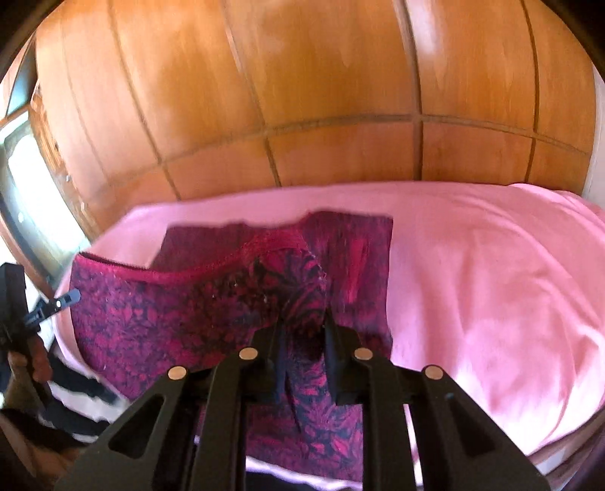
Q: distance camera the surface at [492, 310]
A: 24.0 cm.
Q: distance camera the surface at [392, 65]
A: 32.5 cm.
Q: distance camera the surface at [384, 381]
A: 6.0 cm.
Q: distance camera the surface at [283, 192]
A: 59.9 cm.
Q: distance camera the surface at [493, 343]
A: 20.9 cm.
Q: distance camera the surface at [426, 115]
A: 39.6 cm.
